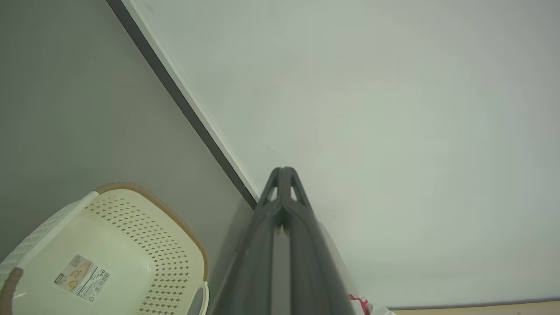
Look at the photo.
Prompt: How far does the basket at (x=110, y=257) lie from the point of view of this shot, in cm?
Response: Roughly 41.4 cm.

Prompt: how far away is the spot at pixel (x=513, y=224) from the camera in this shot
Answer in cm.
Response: Roughly 73.4 cm.

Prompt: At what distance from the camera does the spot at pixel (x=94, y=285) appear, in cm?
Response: Roughly 38.5 cm.

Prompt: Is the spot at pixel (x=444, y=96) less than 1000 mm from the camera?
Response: Yes.

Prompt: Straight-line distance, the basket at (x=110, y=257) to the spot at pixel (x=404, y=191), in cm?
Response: Roughly 86.6 cm.

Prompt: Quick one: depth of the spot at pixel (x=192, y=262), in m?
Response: Roughly 0.454 m.

